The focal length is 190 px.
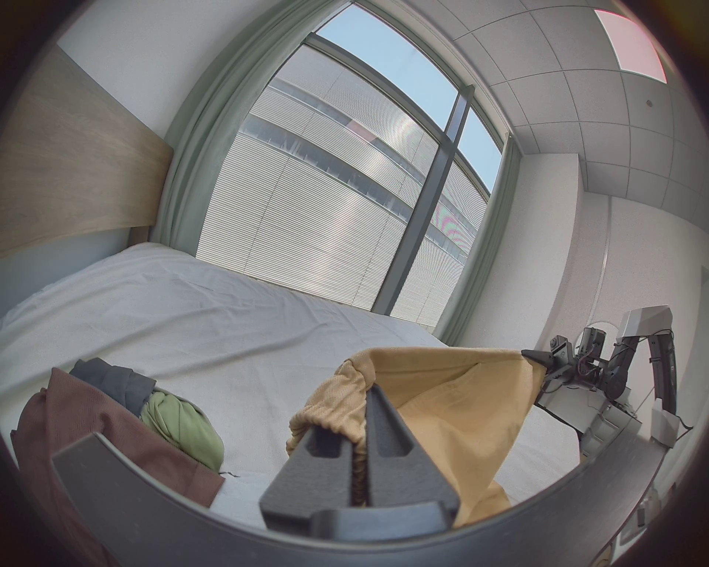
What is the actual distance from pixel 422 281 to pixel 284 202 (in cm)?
128.1

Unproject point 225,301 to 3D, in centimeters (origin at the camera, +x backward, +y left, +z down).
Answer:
(-58.1, 44.3, 5.8)

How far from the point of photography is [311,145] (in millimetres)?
1023

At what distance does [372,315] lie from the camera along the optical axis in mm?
1302

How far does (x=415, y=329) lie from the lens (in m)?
1.446

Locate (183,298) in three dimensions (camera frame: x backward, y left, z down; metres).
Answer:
(-0.452, 0.509, 0.044)

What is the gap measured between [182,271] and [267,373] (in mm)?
587

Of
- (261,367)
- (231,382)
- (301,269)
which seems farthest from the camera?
(301,269)

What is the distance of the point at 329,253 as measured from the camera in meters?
1.283

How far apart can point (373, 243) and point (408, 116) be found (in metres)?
1.150

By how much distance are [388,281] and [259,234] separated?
1.016m

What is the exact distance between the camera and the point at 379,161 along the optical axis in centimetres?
125.8

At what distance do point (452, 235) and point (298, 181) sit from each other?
1.460 meters

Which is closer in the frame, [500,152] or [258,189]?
[258,189]

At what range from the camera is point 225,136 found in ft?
2.177

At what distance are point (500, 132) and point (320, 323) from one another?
296.8 centimetres

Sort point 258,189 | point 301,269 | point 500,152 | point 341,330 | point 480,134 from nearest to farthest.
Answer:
point 341,330, point 258,189, point 301,269, point 480,134, point 500,152

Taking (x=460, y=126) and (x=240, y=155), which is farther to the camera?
(x=460, y=126)

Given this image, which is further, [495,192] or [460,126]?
[495,192]

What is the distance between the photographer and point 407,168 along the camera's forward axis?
1.382 metres

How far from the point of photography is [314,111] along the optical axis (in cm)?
95.2

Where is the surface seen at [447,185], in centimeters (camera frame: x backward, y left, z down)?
(-153.9, -85.6, -90.6)

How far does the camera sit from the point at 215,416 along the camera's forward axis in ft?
0.724
